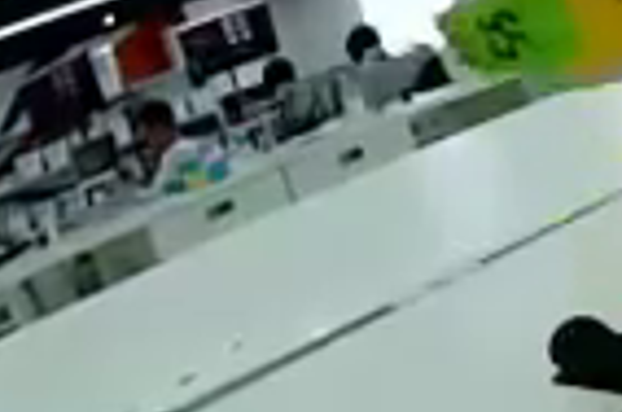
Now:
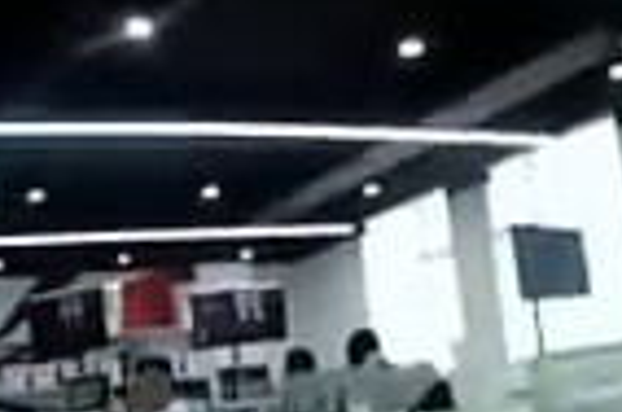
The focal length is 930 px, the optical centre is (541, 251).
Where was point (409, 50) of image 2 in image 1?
out of view
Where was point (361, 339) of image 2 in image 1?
[359, 37]
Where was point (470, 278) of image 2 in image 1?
out of view
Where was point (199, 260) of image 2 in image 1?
out of view
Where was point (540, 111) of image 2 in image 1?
out of view
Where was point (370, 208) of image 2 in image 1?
out of view
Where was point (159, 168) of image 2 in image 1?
out of view
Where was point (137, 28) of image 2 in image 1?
out of view
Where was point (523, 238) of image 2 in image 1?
out of view
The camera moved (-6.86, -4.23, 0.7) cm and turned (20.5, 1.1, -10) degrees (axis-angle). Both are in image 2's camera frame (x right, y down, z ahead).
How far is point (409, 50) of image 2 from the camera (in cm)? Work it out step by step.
Match in image 1: out of view, so can't triangulate
Depth ≈ 519.6 cm
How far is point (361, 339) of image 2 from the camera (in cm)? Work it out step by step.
Match in image 1: (359, 37)
Lens distortion: too large to triangulate
Depth ≈ 527.6 cm
